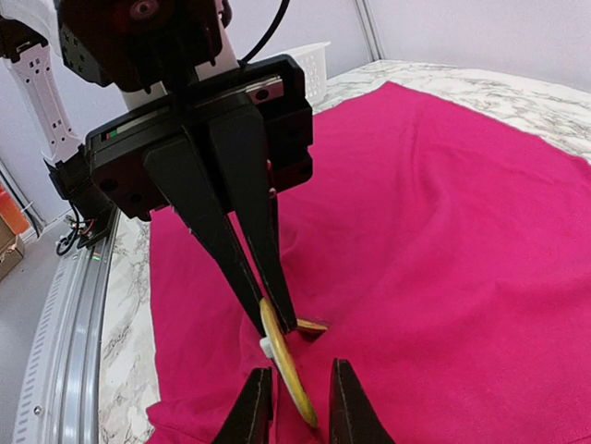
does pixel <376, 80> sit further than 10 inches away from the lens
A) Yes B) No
A
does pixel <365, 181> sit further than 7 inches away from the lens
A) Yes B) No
A
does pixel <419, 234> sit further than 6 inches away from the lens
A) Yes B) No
A
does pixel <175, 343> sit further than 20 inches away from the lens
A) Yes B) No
B
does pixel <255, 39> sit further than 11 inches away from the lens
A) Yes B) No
A
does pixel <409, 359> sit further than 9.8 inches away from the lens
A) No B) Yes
A
